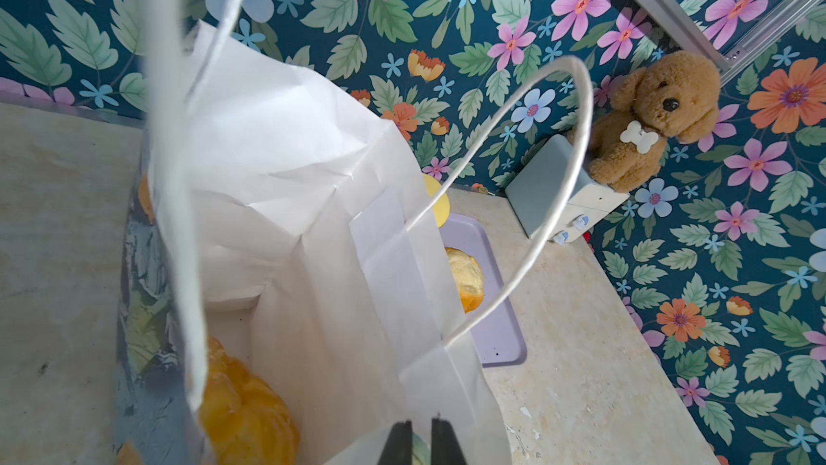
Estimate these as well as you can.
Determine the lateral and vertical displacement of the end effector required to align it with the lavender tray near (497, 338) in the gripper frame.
Right: 110 millimetres, then down: 250 millimetres.

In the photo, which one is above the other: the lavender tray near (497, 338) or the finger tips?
The lavender tray near (497, 338).

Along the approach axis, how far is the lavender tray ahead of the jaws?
Around 332 millimetres.

